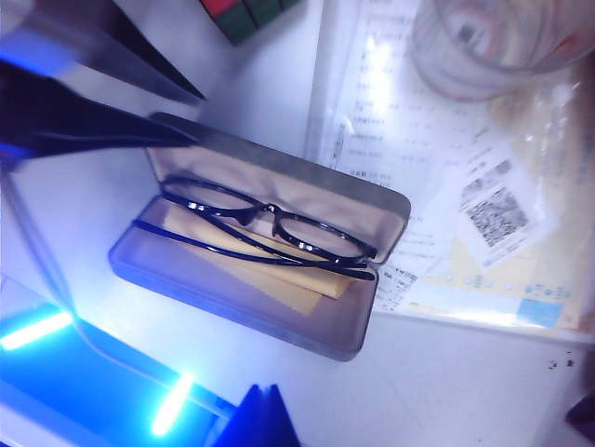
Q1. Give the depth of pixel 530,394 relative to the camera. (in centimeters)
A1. Approximately 30.3 centimeters.

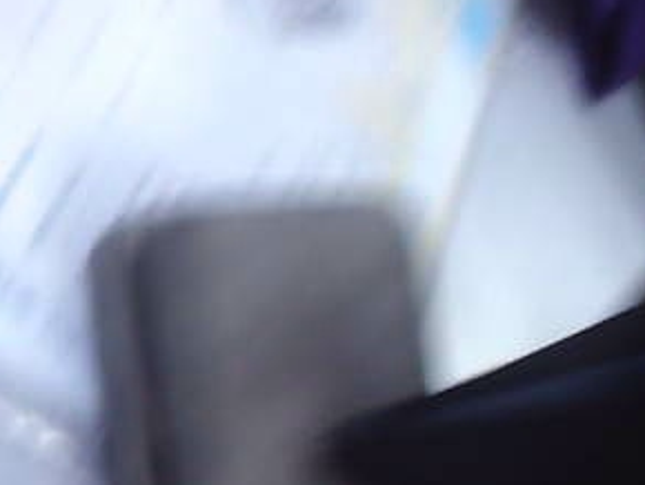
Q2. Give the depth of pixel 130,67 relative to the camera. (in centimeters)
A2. Approximately 21.8 centimeters.

